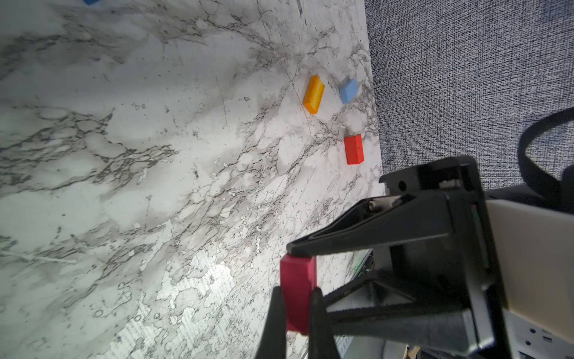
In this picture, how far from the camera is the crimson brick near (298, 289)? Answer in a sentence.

Looking through the camera, the crimson brick near (298, 289) is about 92 mm away.

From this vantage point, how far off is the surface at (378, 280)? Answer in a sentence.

The distance between the camera and the surface at (378, 280) comes out to 134 mm.

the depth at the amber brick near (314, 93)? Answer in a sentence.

The estimated depth of the amber brick near (314, 93) from the camera is 353 mm.

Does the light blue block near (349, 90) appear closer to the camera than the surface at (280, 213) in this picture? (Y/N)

N

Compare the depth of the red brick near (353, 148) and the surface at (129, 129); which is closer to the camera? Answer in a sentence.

Of the red brick near (353, 148) and the surface at (129, 129), the camera is closer to the surface at (129, 129).

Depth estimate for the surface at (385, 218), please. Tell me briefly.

The camera depth at the surface at (385, 218) is 99 mm.

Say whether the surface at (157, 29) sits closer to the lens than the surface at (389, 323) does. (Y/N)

N

